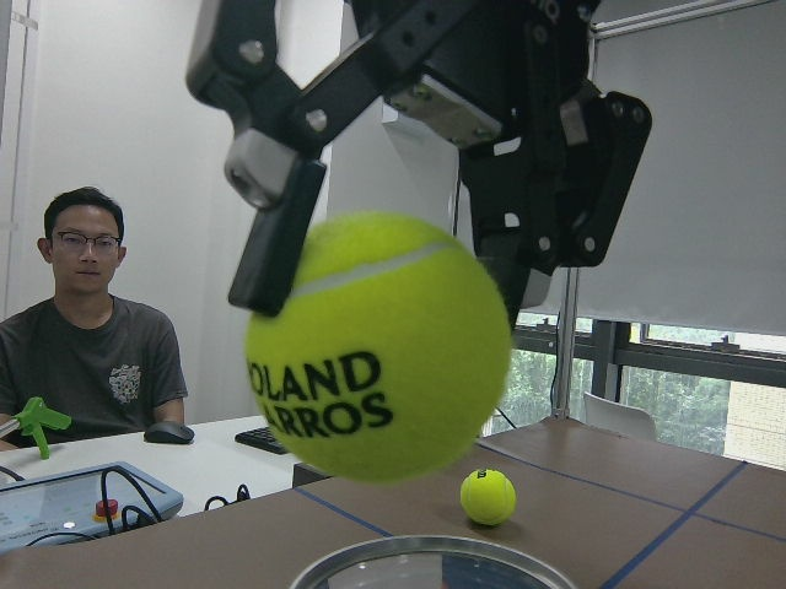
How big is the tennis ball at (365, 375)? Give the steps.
Actual size: about 6.3 cm
Endpoints: (306, 462), (456, 241)
Apparent size = sqrt((456 - 306)^2 + (462 - 241)^2) = 267 px
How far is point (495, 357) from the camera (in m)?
0.133
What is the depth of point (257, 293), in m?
0.127
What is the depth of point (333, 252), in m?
0.128
